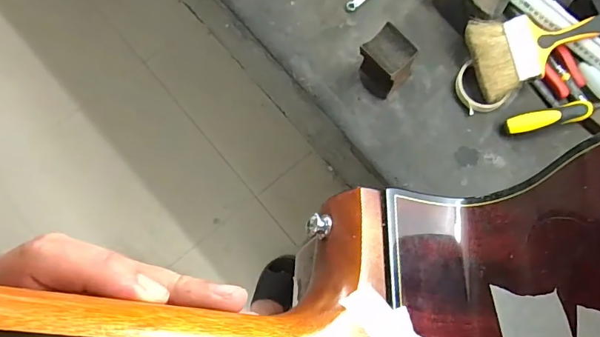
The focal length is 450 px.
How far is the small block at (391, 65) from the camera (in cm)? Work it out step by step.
Edge pixels: (408, 39), (362, 85)
Actual size ≈ 9.8 cm
Size in pixels = √((408 - 362)² + (85 - 39)²) = 65 px
Distance from the camera = focal length · actual size / size in pixels = 450 · 9.8 / 65 = 67.8 cm
